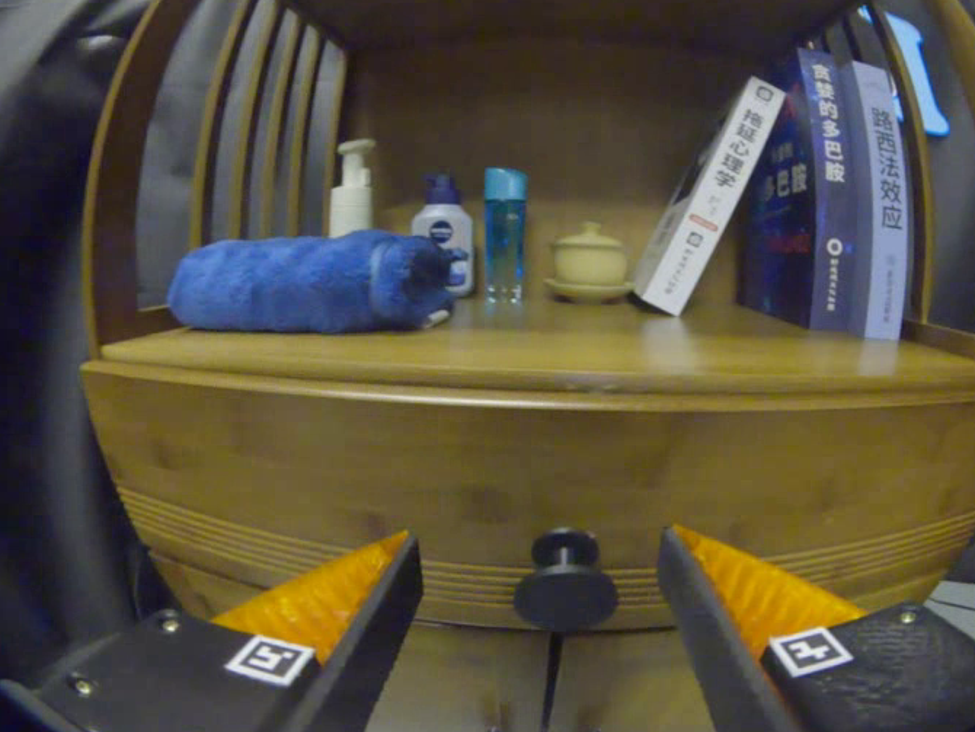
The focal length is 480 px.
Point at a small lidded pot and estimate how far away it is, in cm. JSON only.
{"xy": [590, 259], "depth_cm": 40.1}
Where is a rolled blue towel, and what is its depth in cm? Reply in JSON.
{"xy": [307, 283], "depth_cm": 23.0}
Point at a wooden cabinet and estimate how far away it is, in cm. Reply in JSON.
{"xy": [559, 457], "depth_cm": 17.3}
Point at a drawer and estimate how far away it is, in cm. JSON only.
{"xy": [415, 478], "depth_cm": 17.6}
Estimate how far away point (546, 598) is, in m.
0.147
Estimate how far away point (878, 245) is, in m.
0.265
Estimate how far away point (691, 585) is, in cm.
11.0
